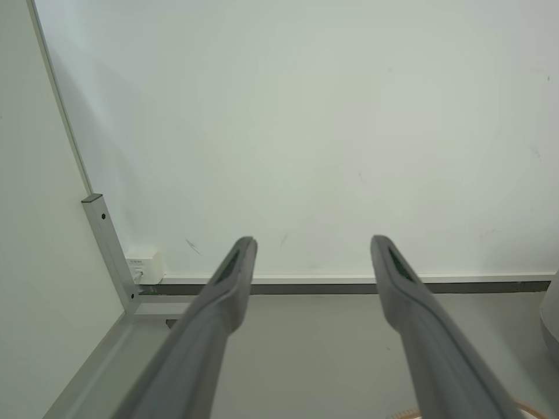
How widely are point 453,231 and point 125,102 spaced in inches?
34.47

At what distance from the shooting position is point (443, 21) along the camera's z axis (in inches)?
21.43

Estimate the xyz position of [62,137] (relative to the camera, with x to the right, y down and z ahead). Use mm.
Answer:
(-408, -136, 564)

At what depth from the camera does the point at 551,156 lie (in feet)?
2.024

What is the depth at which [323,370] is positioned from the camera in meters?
0.615

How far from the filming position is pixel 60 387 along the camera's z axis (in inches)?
20.55

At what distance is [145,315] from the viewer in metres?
0.725

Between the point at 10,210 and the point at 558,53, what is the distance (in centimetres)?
106.2

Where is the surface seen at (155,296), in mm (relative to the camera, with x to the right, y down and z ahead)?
(-363, 257, 854)

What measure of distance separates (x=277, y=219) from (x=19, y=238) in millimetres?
500

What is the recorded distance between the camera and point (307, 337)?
0.702 metres

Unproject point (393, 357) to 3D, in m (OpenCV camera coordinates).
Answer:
(0.268, 0.348, 0.625)

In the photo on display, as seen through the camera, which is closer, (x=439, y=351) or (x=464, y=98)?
(x=439, y=351)

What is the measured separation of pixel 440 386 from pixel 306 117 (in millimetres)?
646

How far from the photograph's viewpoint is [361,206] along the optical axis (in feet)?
2.358

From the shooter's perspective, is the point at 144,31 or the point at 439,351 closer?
the point at 439,351

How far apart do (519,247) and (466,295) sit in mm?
201

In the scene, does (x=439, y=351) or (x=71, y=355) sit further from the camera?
(x=71, y=355)

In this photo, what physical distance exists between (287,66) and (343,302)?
2.068 ft

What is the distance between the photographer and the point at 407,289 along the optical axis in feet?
0.248

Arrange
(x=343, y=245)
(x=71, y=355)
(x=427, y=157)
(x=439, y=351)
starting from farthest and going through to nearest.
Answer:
(x=343, y=245), (x=427, y=157), (x=71, y=355), (x=439, y=351)

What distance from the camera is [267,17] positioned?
581 mm

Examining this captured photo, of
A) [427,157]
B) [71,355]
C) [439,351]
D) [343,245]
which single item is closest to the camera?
[439,351]
